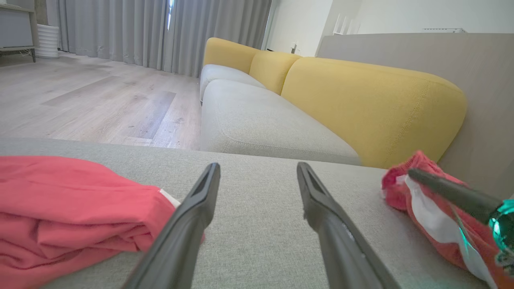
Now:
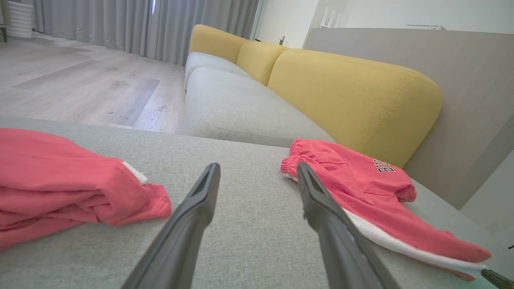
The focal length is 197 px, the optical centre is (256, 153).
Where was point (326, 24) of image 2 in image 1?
[338, 31]
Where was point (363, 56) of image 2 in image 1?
[379, 62]
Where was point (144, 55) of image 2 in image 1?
[161, 69]
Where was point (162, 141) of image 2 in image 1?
[187, 159]
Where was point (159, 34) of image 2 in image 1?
[174, 48]
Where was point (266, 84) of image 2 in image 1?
[279, 93]
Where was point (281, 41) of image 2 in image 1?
[293, 50]
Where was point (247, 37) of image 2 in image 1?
[259, 47]
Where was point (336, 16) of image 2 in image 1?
[349, 22]
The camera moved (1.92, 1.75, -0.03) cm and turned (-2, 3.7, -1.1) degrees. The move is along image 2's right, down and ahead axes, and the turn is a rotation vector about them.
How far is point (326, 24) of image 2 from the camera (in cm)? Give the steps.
Match in image 1: (338, 31)
Lens distortion: small
Corrected for the turn = (338, 31) rotated by (2, -3.7, 1.1) degrees = (327, 26)
Parallax in y = 26 - 24 = 2 px, too small to triangulate
Depth ~ 165.3 cm
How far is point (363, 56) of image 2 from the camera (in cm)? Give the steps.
Match in image 1: (379, 62)
Lens distortion: small
Corrected for the turn = (379, 62) rotated by (2, -3.7, 1.1) degrees = (366, 59)
Parallax in x = 366 - 363 = 3 px, too small to triangulate
Depth ~ 116.1 cm
